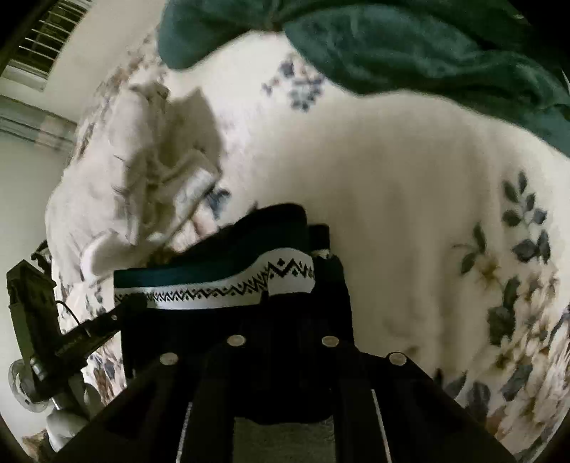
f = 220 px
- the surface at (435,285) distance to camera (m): 0.14
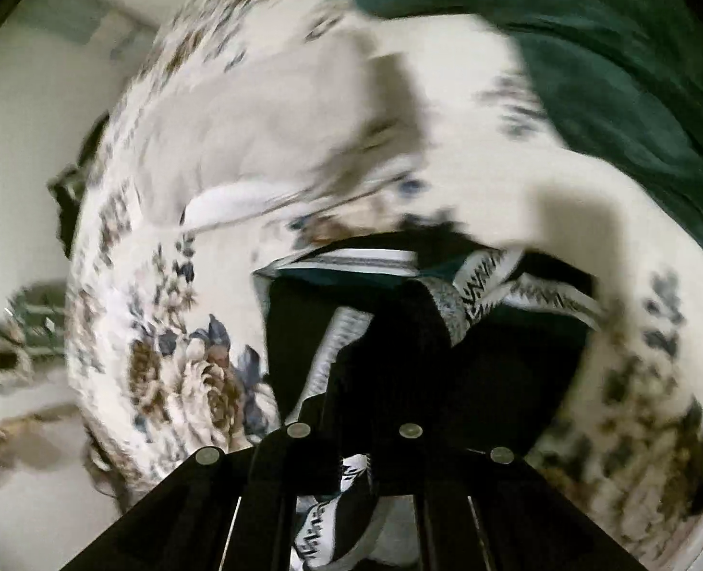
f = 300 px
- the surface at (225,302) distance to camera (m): 0.29
